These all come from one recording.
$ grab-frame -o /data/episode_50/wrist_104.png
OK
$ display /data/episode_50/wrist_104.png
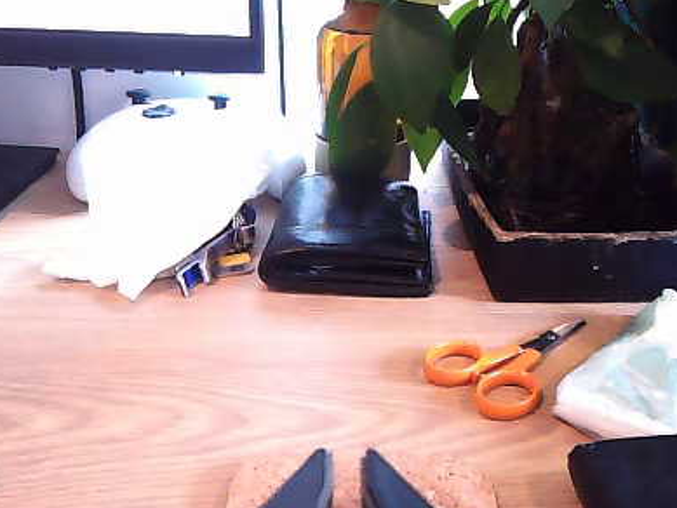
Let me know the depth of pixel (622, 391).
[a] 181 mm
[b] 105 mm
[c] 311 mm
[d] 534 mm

c

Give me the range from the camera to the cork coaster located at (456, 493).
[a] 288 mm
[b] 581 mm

a

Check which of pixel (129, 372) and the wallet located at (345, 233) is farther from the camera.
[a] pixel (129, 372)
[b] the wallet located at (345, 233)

b

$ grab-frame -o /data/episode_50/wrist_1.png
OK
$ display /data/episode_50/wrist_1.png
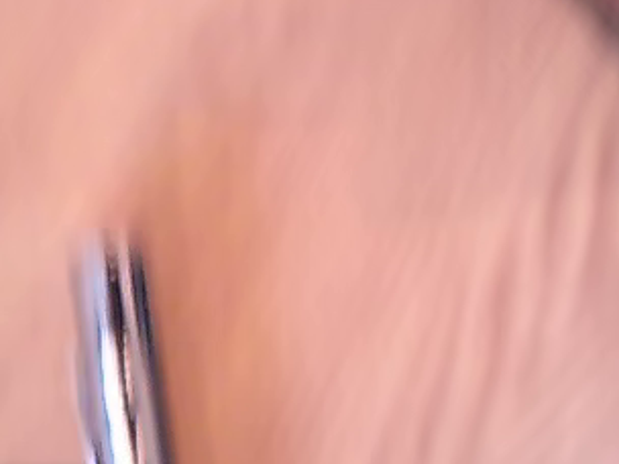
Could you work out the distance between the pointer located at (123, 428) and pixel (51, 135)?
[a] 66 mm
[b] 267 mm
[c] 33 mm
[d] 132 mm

a

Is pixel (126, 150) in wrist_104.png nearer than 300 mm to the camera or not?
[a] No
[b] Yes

a

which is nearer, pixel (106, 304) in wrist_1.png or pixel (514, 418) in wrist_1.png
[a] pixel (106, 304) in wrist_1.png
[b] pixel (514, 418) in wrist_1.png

a

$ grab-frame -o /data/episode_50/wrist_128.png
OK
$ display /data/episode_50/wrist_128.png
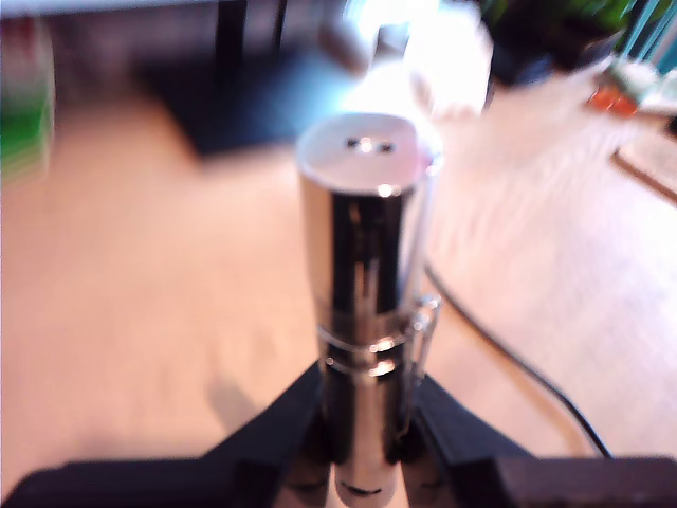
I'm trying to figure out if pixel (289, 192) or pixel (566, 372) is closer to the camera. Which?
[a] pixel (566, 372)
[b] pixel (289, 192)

a

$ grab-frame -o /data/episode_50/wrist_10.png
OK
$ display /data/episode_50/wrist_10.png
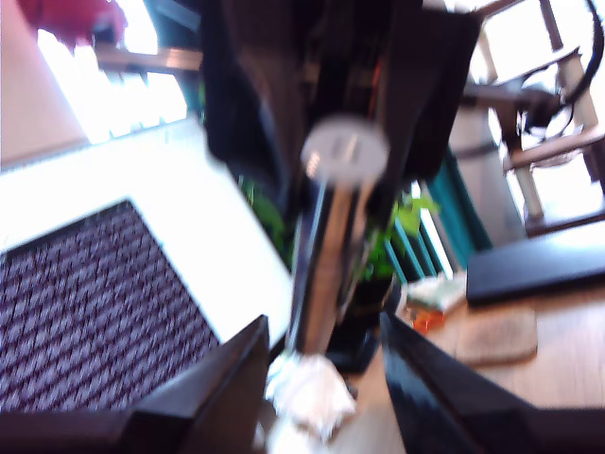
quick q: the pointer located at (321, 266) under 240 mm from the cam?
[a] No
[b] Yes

b

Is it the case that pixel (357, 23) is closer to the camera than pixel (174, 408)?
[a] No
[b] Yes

a

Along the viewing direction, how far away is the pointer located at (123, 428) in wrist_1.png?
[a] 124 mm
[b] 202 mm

b

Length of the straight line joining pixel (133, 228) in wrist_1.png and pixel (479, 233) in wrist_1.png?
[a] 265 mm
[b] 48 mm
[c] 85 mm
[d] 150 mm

c

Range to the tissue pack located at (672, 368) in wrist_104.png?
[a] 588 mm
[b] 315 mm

b

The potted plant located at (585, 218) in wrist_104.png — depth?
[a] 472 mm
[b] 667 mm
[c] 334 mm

a

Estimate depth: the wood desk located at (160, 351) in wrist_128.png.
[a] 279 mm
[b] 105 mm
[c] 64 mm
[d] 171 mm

a

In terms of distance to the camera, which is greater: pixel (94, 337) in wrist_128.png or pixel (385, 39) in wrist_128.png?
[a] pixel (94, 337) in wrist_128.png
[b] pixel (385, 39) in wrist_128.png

b

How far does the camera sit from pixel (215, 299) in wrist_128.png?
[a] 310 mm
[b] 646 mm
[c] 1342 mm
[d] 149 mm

a

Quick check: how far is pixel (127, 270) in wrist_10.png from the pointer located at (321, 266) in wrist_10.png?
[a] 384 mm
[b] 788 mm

a

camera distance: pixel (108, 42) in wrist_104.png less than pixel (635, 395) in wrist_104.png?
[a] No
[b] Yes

a

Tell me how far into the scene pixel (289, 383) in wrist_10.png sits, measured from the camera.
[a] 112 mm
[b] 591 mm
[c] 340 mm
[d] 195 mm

b

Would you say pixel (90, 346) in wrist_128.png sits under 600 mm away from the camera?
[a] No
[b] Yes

b

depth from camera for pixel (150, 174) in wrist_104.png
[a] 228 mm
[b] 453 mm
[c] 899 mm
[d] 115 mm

b

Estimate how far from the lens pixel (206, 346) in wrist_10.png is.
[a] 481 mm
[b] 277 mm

a

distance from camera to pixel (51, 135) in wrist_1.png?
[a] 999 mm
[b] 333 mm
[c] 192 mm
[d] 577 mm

c

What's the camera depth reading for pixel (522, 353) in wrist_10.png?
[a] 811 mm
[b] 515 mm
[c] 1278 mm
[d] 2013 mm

b

